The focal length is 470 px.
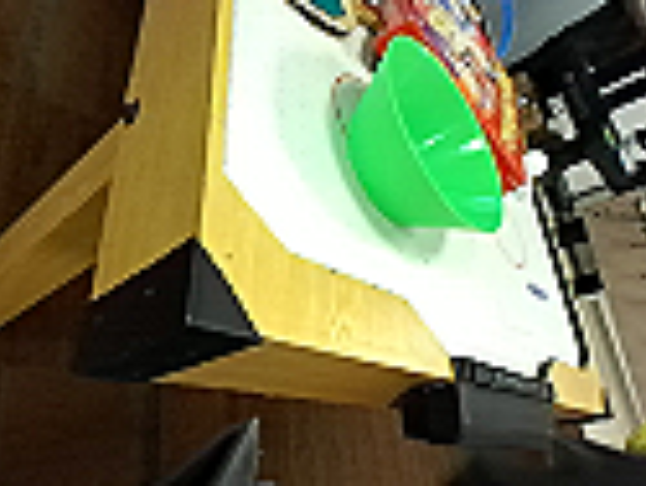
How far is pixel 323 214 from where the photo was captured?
389 millimetres

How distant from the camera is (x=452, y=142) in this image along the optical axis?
537 millimetres

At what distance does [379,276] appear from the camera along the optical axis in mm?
420

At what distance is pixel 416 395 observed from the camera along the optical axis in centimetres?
43.8

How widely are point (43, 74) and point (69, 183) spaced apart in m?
0.767

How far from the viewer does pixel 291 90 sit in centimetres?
42.2

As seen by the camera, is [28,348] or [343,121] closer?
[343,121]

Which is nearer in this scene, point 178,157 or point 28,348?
point 178,157

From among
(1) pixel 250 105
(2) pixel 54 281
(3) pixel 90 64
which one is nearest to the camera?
(1) pixel 250 105

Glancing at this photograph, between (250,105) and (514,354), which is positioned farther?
(514,354)

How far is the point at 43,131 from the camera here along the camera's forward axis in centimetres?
106.0

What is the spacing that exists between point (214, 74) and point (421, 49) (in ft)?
0.836

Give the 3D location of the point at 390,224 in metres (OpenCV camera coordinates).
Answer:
(0.067, -0.018, 0.465)

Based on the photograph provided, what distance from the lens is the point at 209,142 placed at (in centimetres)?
29.4

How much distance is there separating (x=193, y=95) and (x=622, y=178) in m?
2.485

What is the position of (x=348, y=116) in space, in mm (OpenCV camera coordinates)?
(27, -131, 485)

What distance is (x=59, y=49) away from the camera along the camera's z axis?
1.172 metres

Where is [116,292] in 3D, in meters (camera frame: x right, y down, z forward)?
(-0.138, 0.033, 0.315)

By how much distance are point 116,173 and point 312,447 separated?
1131mm

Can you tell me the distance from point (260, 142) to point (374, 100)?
0.111 meters

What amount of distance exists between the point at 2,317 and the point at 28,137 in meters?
0.460

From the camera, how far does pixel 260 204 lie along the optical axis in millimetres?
339

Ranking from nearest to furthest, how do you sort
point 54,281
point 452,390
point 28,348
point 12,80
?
point 452,390
point 54,281
point 28,348
point 12,80
